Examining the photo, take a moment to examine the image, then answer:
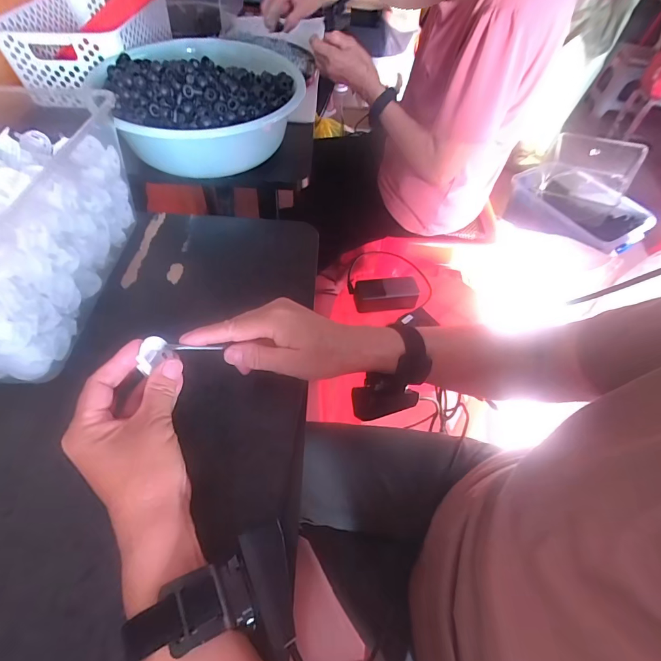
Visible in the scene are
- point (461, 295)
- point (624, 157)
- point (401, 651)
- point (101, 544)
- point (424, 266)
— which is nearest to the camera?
point (101, 544)

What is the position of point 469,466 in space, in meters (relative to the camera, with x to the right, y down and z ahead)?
(0.171, 0.167, 0.464)

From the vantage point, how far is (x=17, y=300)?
298 mm

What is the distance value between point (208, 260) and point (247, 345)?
0.192 meters

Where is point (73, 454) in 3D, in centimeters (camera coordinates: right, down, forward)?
(-16.9, 8.2, 24.8)

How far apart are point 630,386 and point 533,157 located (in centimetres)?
208.8

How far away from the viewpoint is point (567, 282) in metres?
1.281

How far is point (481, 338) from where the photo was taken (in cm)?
37.4

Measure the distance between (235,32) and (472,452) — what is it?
1.006m

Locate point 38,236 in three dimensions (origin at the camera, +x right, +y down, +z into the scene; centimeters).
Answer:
(-24.4, -7.8, 31.6)

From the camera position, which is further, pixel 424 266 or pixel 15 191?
pixel 424 266

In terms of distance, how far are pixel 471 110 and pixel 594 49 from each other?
168.6cm

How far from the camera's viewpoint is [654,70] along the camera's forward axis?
189.1cm

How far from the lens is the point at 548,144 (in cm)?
192.9

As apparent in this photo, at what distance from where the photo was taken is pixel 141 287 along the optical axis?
0.440m

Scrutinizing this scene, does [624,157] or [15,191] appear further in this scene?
[624,157]

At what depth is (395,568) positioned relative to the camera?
446 mm

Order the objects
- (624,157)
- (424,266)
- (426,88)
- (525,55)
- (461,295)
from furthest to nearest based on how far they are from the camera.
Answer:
(624,157) → (424,266) → (461,295) → (426,88) → (525,55)

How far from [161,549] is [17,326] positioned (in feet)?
0.697

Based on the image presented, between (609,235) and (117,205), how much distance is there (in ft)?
5.391

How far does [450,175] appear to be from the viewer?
75.4 centimetres

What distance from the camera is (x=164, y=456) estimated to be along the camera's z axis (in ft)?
0.829

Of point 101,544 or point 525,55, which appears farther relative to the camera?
point 525,55
